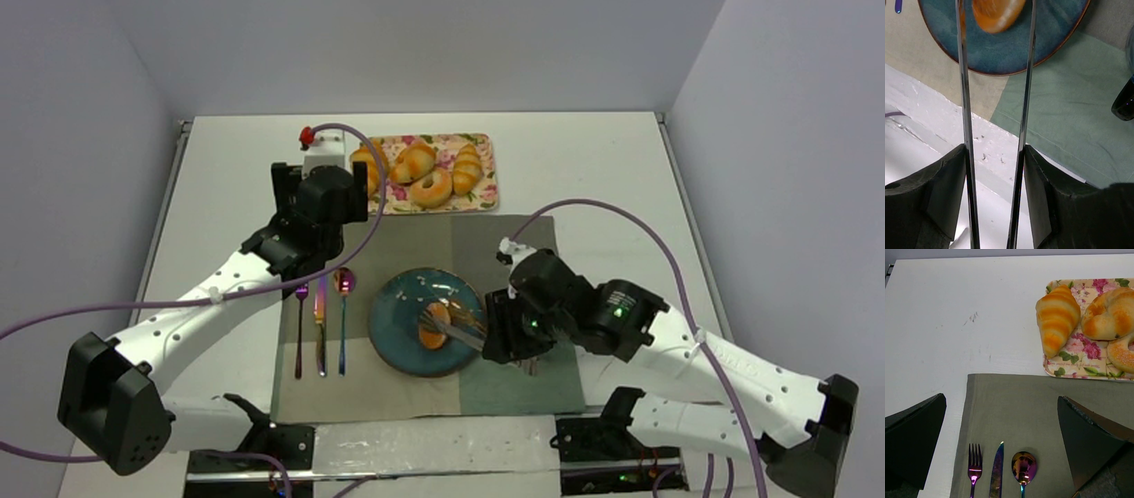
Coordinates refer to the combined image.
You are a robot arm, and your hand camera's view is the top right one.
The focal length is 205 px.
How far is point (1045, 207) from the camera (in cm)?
7.0
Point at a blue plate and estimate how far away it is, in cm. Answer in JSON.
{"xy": [1039, 41], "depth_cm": 22.9}
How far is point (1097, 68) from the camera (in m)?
0.232
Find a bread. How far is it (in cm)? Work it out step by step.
Pixel: (996, 13)
Opposite edges: (974, 16), (1018, 16)
Size in the image = 1018 - 974 = 44 px
Real size ≈ 5.0 cm
Depth = focal length * real size / size in the image = 205 * 5.0 / 44 = 23.3 cm
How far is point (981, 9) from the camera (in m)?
0.224
